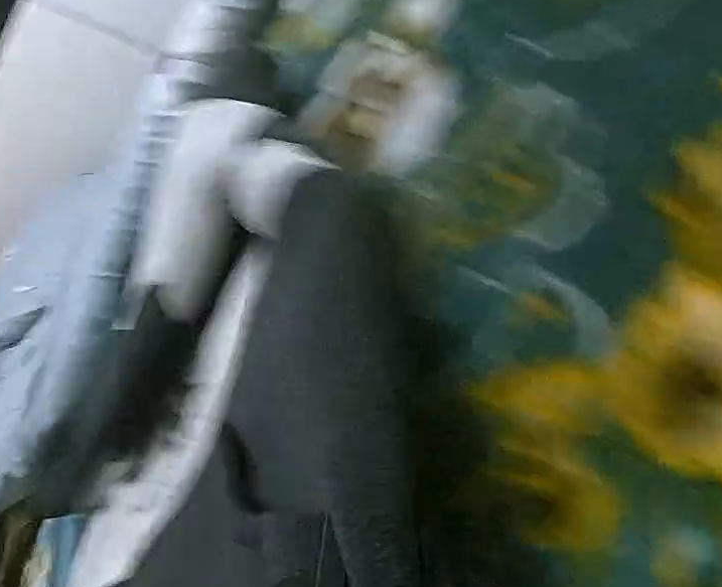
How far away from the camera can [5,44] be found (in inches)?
62.90

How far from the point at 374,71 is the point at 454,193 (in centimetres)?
13.5

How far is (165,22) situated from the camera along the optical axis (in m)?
1.71

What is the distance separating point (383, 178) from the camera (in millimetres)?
243

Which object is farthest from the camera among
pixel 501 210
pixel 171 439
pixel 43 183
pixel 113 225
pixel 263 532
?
pixel 43 183

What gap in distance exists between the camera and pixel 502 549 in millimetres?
130

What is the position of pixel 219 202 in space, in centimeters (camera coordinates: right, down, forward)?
(-7.0, -4.6, 30.1)

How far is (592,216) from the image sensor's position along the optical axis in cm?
14.3

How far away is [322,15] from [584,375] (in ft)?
1.34

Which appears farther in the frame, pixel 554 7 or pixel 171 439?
pixel 171 439

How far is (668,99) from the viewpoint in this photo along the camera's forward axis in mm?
133

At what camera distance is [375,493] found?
4.49 inches

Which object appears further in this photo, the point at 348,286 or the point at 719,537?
the point at 348,286

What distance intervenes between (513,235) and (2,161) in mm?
2062

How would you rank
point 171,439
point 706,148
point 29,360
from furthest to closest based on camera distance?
point 29,360, point 171,439, point 706,148

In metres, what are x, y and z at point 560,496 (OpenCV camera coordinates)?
(0.043, 0.043, 0.123)

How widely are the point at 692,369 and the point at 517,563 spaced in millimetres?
57

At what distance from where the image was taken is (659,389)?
11.3 centimetres

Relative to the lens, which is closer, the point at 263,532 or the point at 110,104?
the point at 263,532

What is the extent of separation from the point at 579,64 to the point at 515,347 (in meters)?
0.09

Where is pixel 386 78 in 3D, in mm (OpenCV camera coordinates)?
(12, -103, 283)

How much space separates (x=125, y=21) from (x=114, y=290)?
4.305ft

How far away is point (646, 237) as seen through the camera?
0.13 m
